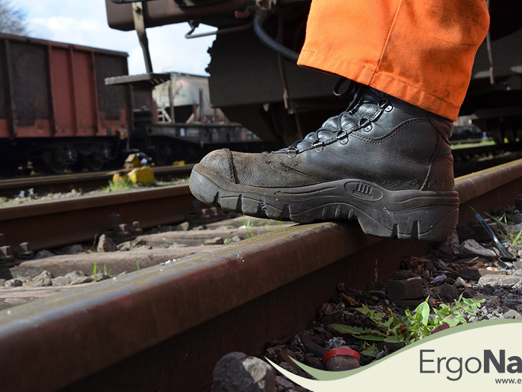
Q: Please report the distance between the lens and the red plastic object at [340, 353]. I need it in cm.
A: 83.4
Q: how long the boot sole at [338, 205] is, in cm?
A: 30.8
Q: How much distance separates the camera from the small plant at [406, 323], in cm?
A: 92.1
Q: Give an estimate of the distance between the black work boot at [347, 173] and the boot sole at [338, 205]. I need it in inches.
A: 1.5
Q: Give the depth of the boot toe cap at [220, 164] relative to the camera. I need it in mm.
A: 1047
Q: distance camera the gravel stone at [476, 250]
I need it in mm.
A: 1203
